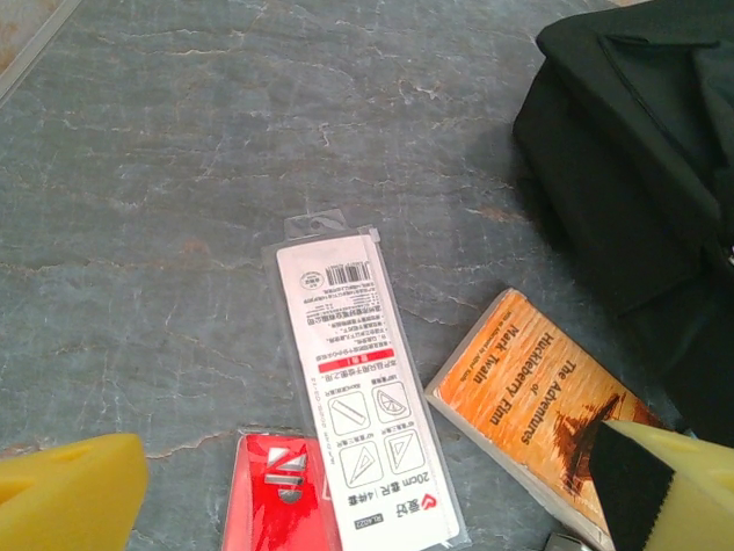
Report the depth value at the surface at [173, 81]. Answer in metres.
That's 0.364m.
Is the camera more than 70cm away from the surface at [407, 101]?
no
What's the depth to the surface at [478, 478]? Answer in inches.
Maybe 12.4in.
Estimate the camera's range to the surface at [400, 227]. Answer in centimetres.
Depth: 36.2cm.
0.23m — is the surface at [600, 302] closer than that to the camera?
no
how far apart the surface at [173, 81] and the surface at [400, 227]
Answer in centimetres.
Straight line: 21.8cm.
